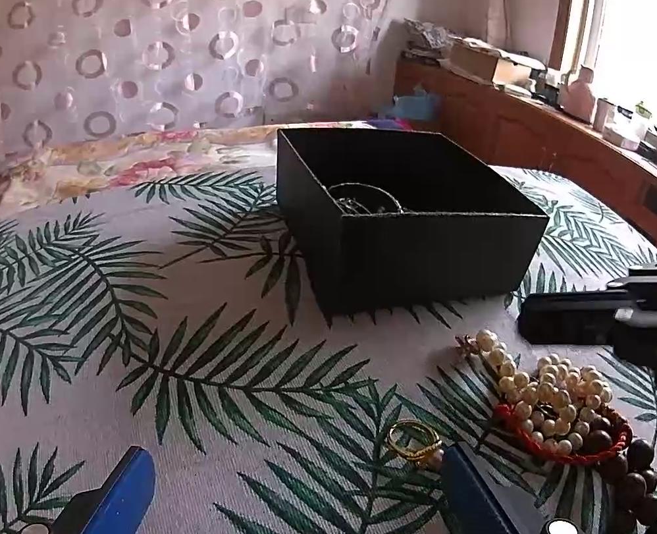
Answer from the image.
- Looking at this photo, what's the depth of the small flower brooch at (x=466, y=344)? Tell me briefly.
- I'd estimate 19.3cm.
- The surface at (x=73, y=423) further away than the surface at (x=70, y=37)?
- No.
- Please report the distance between the lens and the cluttered wooden ledge at (x=563, y=123). Tell me briefly.
- 126.6cm, roughly.
- So how far away from us is the surface at (x=289, y=239) in this picture? Tell me briefly.
- Depth: 25.5cm.
- What's the distance from my viewpoint to the surface at (x=340, y=334)? Tell me briefly.
- It's 19.2cm away.
- I need to know if the surface at (x=2, y=160) is closer than 90cm to the camera.
- No.
- How far would I have to move to get from the surface at (x=340, y=334) to the small flower brooch at (x=466, y=344) in a straight line? Tell me briefly.
- Estimated: 6.4cm.
